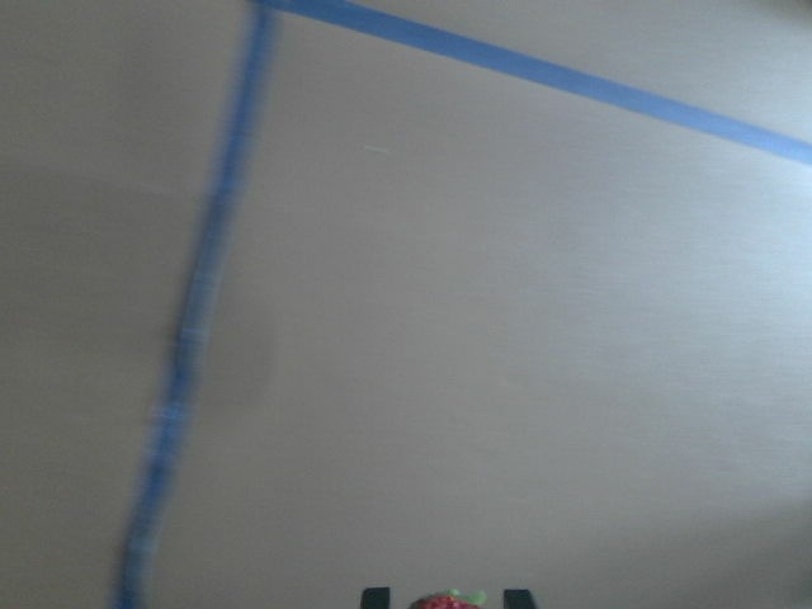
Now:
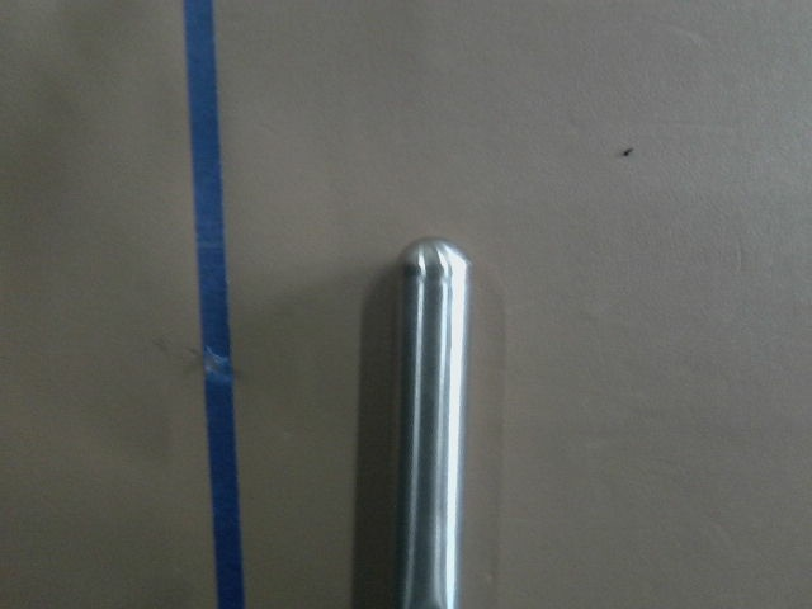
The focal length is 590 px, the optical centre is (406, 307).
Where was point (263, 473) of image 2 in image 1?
out of view
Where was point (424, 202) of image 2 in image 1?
out of view
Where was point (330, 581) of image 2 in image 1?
out of view
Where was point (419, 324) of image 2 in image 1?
out of view
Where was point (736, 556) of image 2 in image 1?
out of view
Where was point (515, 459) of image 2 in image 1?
out of view
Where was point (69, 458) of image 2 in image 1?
out of view
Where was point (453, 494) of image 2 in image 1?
out of view
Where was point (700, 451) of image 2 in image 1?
out of view
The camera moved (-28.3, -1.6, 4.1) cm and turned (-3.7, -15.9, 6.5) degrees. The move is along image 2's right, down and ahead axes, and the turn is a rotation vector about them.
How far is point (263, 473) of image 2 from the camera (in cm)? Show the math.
In image 1: out of view, so can't triangulate
Depth ≈ 20.6 cm
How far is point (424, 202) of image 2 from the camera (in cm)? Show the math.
In image 1: out of view, so can't triangulate
Depth ≈ 19.3 cm
